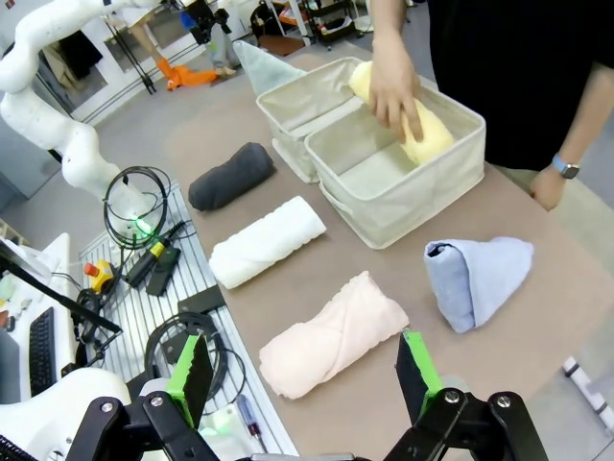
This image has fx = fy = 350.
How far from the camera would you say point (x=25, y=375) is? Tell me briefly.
The depth is 800 millimeters.
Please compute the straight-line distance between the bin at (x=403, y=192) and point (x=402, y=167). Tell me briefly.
Just about 198 millimeters.
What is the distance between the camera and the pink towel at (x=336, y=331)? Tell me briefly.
Depth: 471 millimeters.
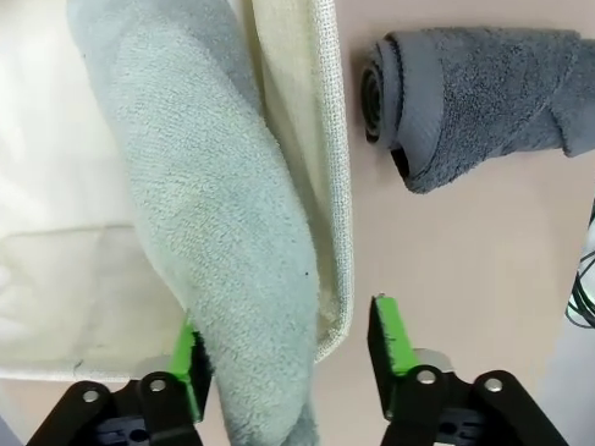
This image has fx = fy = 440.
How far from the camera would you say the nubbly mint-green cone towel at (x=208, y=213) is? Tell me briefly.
The depth is 136 millimeters.
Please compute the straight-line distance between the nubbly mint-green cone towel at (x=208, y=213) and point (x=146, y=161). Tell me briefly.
Just about 34 millimeters.
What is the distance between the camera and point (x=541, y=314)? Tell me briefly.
Depth: 410 millimeters.
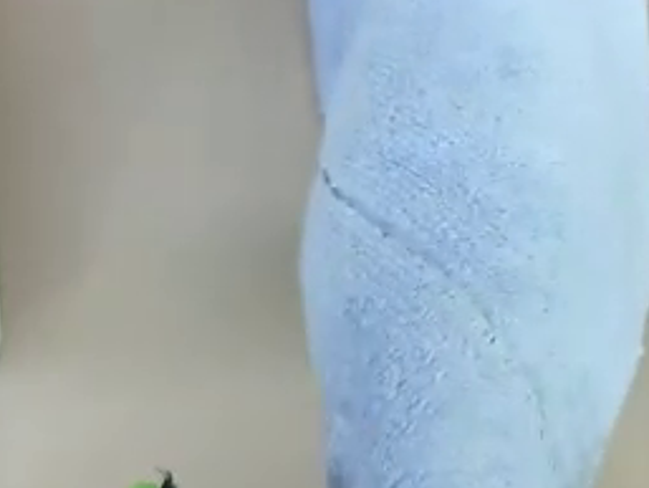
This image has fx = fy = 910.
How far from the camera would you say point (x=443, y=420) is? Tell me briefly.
The depth is 119 millimeters.
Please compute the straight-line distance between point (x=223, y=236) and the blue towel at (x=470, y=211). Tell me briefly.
Just about 154 millimeters.
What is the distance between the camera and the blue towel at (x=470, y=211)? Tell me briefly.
Depth: 146 millimeters.
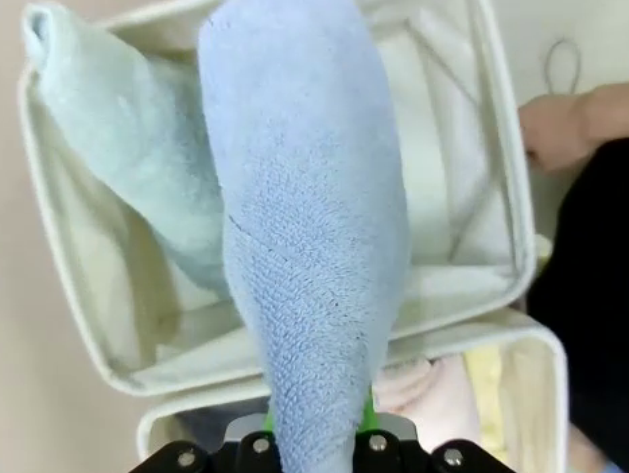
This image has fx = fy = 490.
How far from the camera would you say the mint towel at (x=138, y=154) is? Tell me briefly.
The depth is 242 millimeters.
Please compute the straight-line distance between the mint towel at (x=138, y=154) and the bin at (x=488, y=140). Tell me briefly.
Just about 239 millimeters.
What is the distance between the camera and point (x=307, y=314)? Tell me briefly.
Depth: 112 millimeters.
